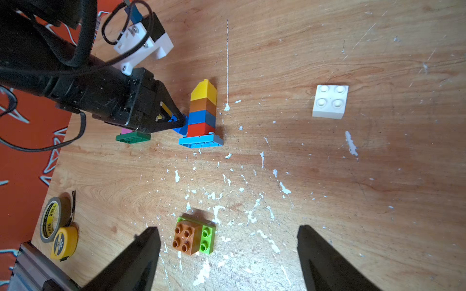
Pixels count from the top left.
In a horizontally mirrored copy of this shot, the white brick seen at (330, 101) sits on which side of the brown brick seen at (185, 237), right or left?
left
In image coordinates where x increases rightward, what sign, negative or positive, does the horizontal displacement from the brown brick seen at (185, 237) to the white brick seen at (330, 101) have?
positive
